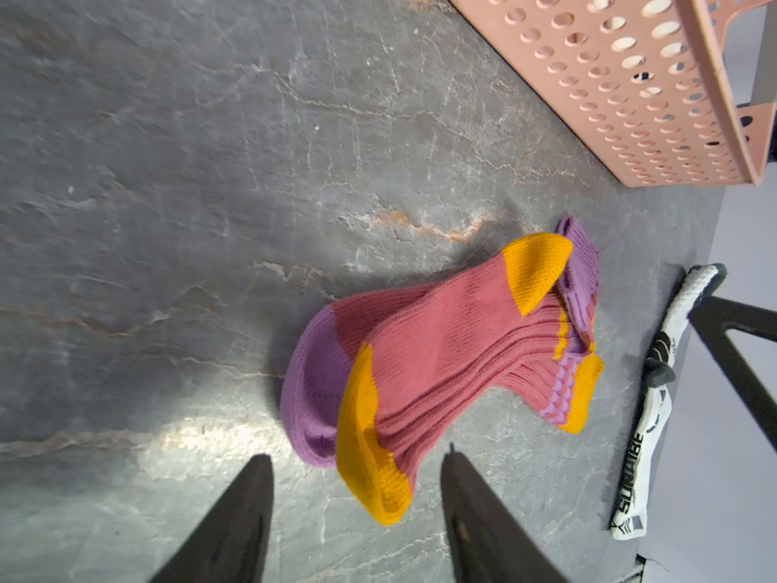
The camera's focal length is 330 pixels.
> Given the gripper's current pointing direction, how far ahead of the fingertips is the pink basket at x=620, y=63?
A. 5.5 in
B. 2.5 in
A. 5.5 in
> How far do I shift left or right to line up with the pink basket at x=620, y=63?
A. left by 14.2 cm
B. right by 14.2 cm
B. right by 14.2 cm
